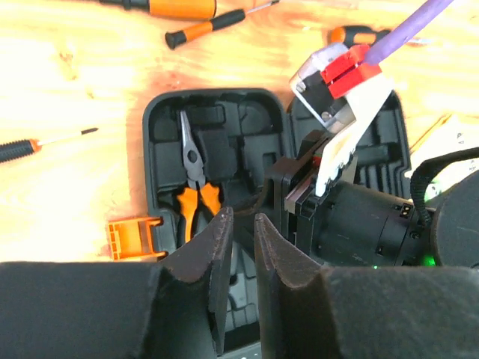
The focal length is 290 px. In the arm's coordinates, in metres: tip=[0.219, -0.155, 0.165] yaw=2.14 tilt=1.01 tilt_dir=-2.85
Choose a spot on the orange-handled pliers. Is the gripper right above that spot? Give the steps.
Orange-handled pliers: pixel (191, 157)
Going straight down, the gripper lands at: (186, 210)
Gap right in the picture ~ 0.004 m
Gap up in the picture ~ 0.051 m
Picture right, in the arm's axes = (cos(yaw), sin(yaw)) = (cos(2.14), sin(2.14)) = (-0.539, 0.842)
Picture up, in the arm's axes = (-sin(yaw), cos(yaw)) = (-0.842, -0.539)
Move = gap right * picture right + gap up * picture up = 0.004 * (-0.539, 0.842) + 0.051 * (-0.842, -0.539) = (-0.045, -0.024) m
New position = tip + move = (0.219, -0.155) + (-0.045, -0.024) = (0.174, -0.179) m
Distance to move = sqrt((-0.045)**2 + (-0.024)**2) = 0.051 m
Lined up (within 0.02 m)? 0.051 >= 0.02, so no
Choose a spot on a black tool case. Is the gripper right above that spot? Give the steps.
Black tool case: pixel (243, 130)
Going straight down, the gripper lands at: (186, 210)
Gap right in the picture ~ 0.061 m
Gap up in the picture ~ 0.086 m
Picture right, in the arm's axes = (cos(yaw), sin(yaw)) = (cos(2.14), sin(2.14)) = (-0.539, 0.842)
Picture up, in the arm's axes = (-sin(yaw), cos(yaw)) = (-0.842, -0.539)
Move = gap right * picture right + gap up * picture up = 0.061 * (-0.539, 0.842) + 0.086 * (-0.842, -0.539) = (-0.105, 0.005) m
New position = tip + move = (0.219, -0.155) + (-0.105, 0.005) = (0.114, -0.150) m
Distance to move = sqrt((-0.105)**2 + 0.005**2) = 0.105 m
Lined up (within 0.02 m)? 0.105 >= 0.02, so no
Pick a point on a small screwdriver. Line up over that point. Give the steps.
Small screwdriver: pixel (16, 149)
Going straight down, the gripper lands at: (186, 210)
Gap right in the picture ~ -0.135 m
Gap up in the picture ~ 0.046 m
Picture right, in the arm's axes = (cos(yaw), sin(yaw)) = (cos(2.14), sin(2.14)) = (-0.539, 0.842)
Picture up, in the arm's axes = (-sin(yaw), cos(yaw)) = (-0.842, -0.539)
Move = gap right * picture right + gap up * picture up = -0.135 * (-0.539, 0.842) + 0.046 * (-0.842, -0.539) = (0.034, -0.138) m
New position = tip + move = (0.219, -0.155) + (0.034, -0.138) = (0.253, -0.293) m
Distance to move = sqrt(0.034**2 + (-0.138)**2) = 0.142 m
Lined up before the move (within 0.02 m)? 0.142 >= 0.02, so no
